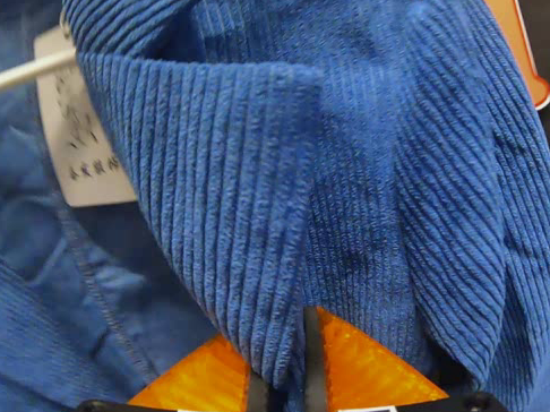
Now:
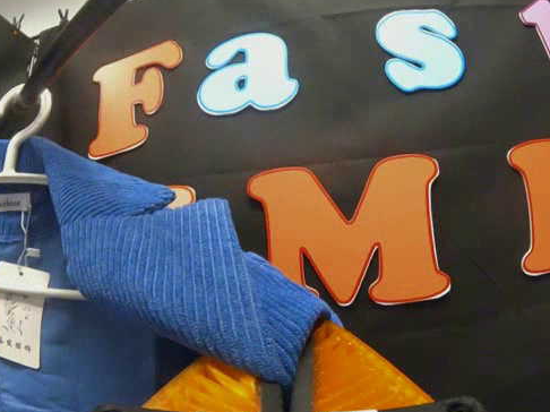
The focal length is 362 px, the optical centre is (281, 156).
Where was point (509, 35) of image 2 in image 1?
out of view
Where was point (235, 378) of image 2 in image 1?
on the gripper
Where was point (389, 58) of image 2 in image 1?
out of view
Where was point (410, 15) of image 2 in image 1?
out of view
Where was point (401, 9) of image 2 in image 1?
out of view
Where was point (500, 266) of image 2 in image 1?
out of view
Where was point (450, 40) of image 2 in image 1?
out of view
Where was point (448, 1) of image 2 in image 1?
out of view
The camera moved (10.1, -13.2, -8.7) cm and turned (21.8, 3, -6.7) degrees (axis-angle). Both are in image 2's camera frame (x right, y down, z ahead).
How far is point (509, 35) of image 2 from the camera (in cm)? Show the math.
Match in image 1: out of view, so can't triangulate
Estimated depth ≈ 71.8 cm
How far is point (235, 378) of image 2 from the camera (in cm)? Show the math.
Match in image 1: it moves with the camera, so can't triangulate
Estimated depth ≈ 9.2 cm
